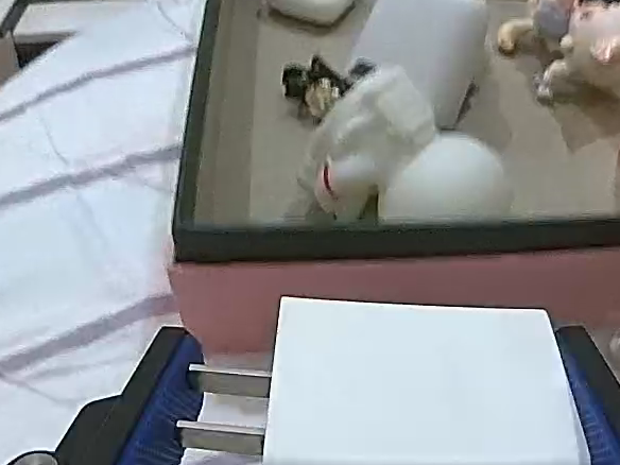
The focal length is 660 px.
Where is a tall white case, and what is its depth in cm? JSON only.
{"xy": [419, 37], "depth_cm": 25.1}
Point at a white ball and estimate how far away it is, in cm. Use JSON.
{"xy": [445, 175], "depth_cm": 20.2}
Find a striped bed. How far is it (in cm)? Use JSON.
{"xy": [11, 236], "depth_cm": 21.6}
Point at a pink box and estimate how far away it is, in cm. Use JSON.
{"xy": [488, 282], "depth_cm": 18.4}
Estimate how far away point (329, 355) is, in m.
0.100
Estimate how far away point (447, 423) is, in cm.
9.3
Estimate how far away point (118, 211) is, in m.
0.231
